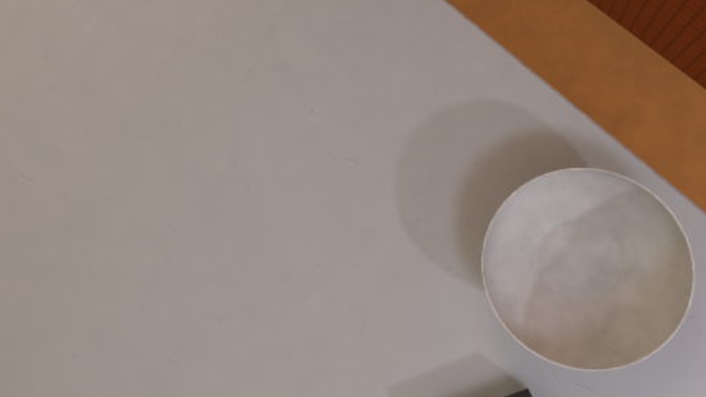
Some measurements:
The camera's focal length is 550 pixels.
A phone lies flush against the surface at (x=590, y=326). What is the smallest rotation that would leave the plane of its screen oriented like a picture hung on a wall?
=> 52 degrees.
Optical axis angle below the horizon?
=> 71 degrees.
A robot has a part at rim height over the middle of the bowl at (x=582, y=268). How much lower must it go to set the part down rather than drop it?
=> 44 mm.
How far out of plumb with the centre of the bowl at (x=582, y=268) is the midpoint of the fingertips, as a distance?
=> 59 mm.
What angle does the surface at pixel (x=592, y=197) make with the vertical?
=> 51 degrees.
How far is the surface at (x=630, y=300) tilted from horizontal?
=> 36 degrees.
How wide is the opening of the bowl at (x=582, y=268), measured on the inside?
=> 127 mm.
